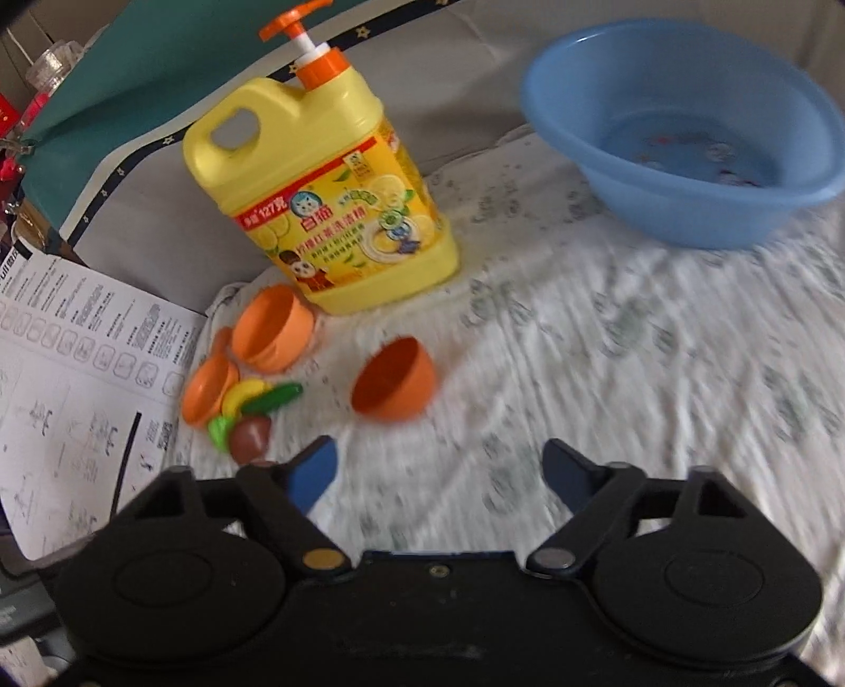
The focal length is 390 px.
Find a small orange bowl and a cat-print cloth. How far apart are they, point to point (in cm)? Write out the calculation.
Small orange bowl: pixel (397, 382), depth ≈ 27.0 cm
Cat-print cloth: pixel (579, 330), depth ≈ 25.9 cm
Gap in the image plane ≈ 13.1 cm
Depth gap = 27.0 - 25.9 = 1.1 cm
Straight-line distance = √(gap in the image plane² + depth gap²) = √(13.1² + 1.1²) = 13.1 cm
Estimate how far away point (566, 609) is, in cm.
4.5
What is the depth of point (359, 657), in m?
0.04
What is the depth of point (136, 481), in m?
0.40
